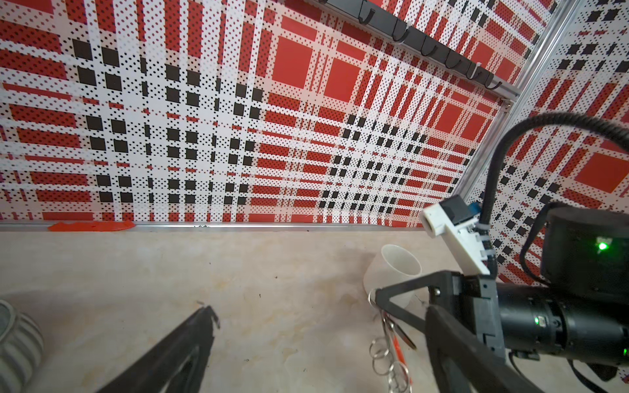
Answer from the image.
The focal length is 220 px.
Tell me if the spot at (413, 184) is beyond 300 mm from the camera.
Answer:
Yes.
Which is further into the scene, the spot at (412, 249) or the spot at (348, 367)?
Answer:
Of the spot at (412, 249) and the spot at (348, 367), the one sitting further away is the spot at (412, 249).
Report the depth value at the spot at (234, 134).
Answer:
The camera sees the spot at (234, 134) at a depth of 462 mm.
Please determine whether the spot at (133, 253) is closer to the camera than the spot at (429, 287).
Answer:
No.
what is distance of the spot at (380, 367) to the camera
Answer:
From the viewpoint of this photo, the spot at (380, 367) is 330 mm away.
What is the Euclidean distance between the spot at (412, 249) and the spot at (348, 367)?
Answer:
The actual distance between the spot at (412, 249) and the spot at (348, 367) is close to 402 mm.
